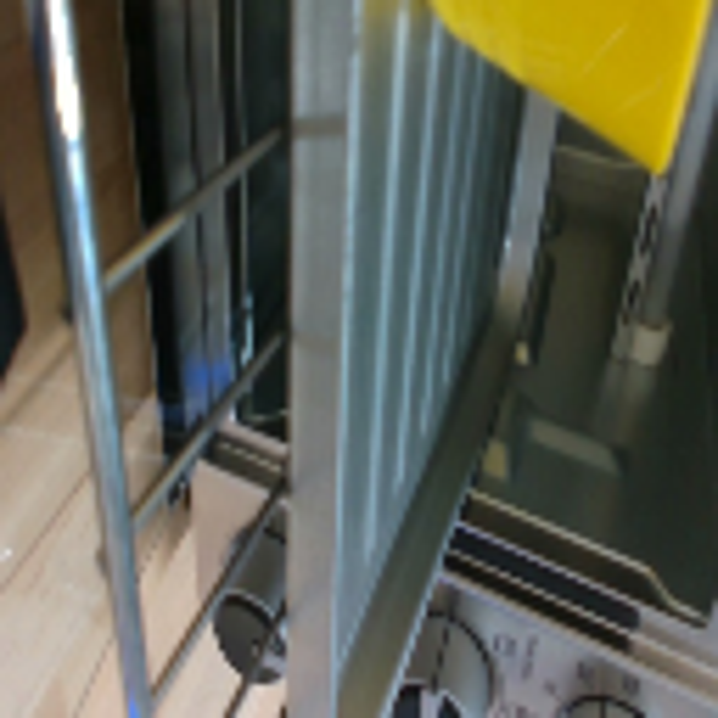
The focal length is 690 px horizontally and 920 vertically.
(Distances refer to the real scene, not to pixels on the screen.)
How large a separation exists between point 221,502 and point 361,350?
0.152 m

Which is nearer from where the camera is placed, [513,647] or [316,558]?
[316,558]

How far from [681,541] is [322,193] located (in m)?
0.188

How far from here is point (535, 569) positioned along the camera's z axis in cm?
24.0

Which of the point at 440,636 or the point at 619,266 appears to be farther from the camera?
the point at 619,266

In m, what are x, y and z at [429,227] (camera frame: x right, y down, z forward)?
(0.017, -0.024, 0.173)

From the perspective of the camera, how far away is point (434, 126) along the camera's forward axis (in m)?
0.162

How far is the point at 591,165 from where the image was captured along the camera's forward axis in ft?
1.275

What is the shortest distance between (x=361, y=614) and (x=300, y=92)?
0.387 ft

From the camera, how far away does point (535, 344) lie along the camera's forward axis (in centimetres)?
30.6

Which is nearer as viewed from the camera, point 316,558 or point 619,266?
point 316,558

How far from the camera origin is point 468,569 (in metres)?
0.244

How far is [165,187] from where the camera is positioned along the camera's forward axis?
0.746ft

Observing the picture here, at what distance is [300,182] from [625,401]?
21.5 cm

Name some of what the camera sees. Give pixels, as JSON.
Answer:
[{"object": "small bright-yellow round dish", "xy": [591, 70]}]

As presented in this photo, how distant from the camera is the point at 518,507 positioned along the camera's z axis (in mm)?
249

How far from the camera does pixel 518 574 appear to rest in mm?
241

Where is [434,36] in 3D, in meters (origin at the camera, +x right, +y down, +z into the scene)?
(0.016, -0.051, 0.148)
